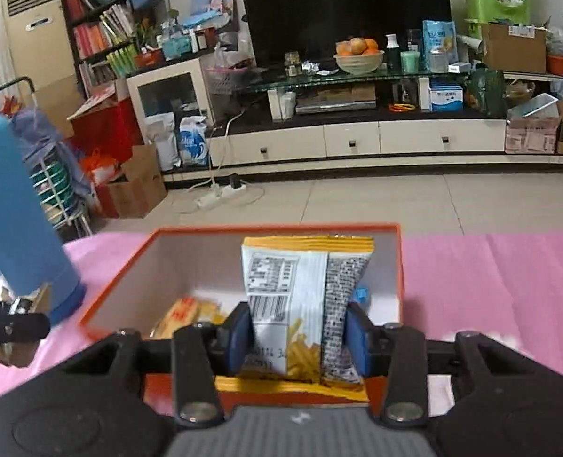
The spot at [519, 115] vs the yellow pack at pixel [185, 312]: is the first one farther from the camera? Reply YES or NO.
YES
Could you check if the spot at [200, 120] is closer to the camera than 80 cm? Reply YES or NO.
NO
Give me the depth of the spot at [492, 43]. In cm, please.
roughly 117.7 cm
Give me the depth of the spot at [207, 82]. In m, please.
roughly 1.614 m
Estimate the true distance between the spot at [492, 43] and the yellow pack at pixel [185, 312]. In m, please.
roughly 1.582 m
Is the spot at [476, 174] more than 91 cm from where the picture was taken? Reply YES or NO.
YES
